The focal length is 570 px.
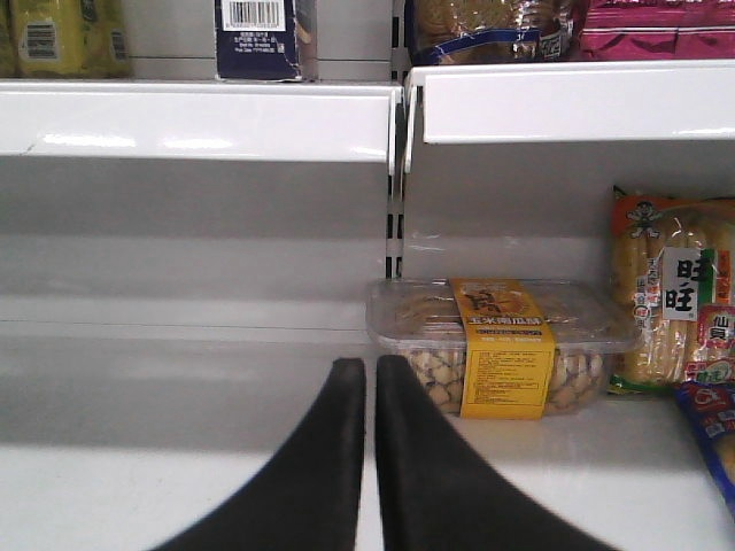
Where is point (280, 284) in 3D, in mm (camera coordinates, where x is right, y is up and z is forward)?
(-97, -28, 637)

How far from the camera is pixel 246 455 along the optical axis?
1.556ft

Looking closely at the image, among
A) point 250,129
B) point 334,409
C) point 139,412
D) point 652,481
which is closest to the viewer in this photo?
point 334,409

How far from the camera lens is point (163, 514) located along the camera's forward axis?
0.41m

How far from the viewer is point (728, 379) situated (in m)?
0.54

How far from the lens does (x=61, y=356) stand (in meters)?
0.64

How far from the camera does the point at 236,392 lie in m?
0.56

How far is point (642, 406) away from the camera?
54.0 cm

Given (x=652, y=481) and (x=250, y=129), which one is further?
(x=652, y=481)

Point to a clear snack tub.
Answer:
(500, 343)

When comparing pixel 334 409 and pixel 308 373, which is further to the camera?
pixel 308 373

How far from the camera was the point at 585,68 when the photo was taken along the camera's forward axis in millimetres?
226

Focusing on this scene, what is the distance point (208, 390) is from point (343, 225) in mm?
219

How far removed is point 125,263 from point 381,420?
1.994ft

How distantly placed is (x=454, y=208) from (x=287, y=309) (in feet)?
0.72

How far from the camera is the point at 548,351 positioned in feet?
1.55

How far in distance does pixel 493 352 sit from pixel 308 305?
243 millimetres

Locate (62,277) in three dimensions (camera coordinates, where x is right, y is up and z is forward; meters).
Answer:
(-0.345, -0.020, 0.648)
